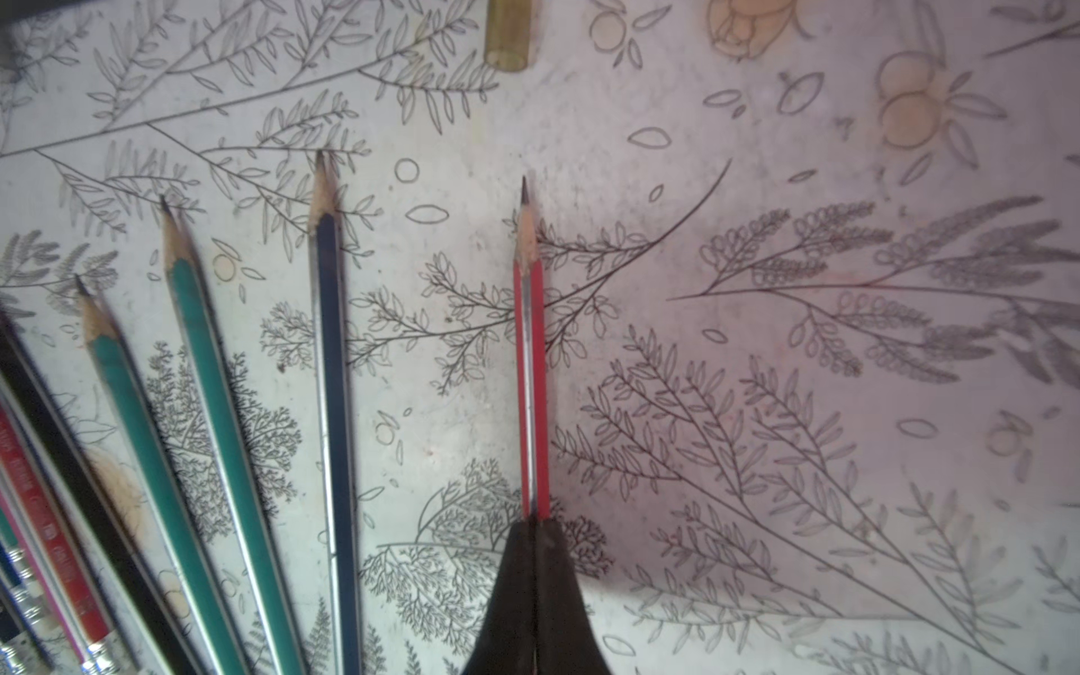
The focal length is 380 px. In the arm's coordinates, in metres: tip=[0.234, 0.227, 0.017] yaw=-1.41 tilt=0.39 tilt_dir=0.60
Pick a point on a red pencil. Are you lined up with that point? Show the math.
Red pencil: at (526, 259)
Going straight down, the gripper lands at: (541, 525)
Offset right in the picture ≈ -0.003 m
Offset up in the picture ≈ 0.066 m
Picture right, in the arm's axes = (cos(yaw), sin(yaw)) = (cos(-1.41), sin(-1.41)) = (0.160, -0.987)
Picture up, in the arm's axes = (-sin(yaw), cos(yaw)) = (0.987, 0.160)
Move = offset right · picture right + offset up · picture up = -0.003 · (0.160, -0.987) + 0.066 · (0.987, 0.160) = (0.065, 0.014) m
Target = tip + move = (0.234, 0.227) + (0.065, 0.014) = (0.299, 0.241) m
Distance to move = √(0.065² + 0.014²) = 0.066 m
Lined up (within 0.02 m)? 0.066 ≥ 0.02, so no
